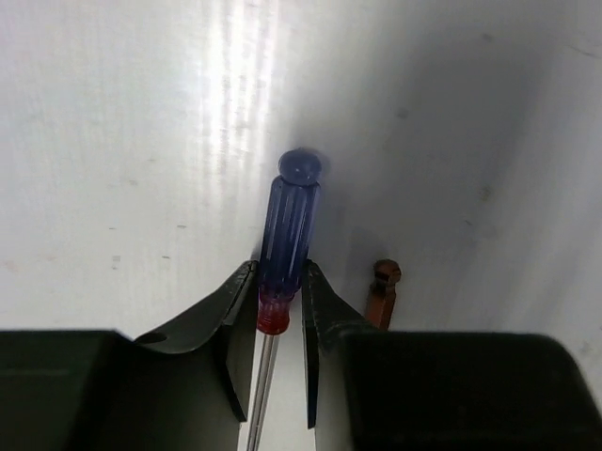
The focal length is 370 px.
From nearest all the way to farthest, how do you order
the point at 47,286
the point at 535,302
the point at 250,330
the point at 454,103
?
the point at 250,330 → the point at 454,103 → the point at 535,302 → the point at 47,286

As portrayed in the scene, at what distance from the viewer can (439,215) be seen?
5.35 inches

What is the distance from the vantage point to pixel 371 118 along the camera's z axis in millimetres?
124

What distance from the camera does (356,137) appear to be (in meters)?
0.127

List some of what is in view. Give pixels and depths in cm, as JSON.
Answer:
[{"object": "red-and-blue screwdriver", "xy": [290, 226], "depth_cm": 13.1}]

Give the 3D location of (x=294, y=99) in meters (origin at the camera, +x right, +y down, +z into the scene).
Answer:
(0.000, -0.044, 0.124)

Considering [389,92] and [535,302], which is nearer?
[389,92]

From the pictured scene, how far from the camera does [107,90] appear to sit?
0.129 metres

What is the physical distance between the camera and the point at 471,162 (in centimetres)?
12.7

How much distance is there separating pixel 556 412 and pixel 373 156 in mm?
108

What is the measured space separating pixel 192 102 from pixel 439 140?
8.6cm

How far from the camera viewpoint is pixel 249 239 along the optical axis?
14.8cm

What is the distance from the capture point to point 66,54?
125mm

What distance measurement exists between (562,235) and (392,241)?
0.062 m

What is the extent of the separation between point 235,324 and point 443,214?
8.9cm

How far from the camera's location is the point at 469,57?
11.4cm

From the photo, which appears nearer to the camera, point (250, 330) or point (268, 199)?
point (250, 330)

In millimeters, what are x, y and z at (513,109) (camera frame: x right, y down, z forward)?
(71, -39, 119)
